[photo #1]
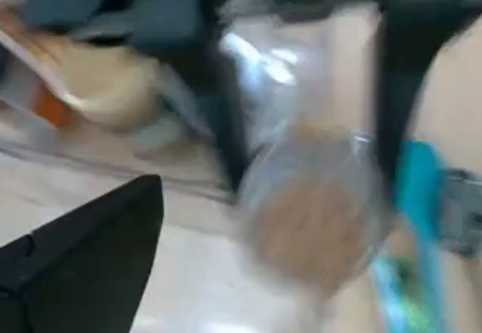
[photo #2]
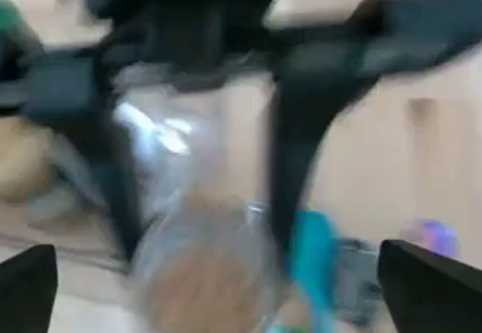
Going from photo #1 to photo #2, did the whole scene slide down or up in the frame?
Down
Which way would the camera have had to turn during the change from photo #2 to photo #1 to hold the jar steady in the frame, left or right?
Right
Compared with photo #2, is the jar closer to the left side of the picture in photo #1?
No
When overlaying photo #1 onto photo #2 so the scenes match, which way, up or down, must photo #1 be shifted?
Down
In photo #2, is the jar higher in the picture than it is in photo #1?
No
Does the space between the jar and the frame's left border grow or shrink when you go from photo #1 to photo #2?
Shrink
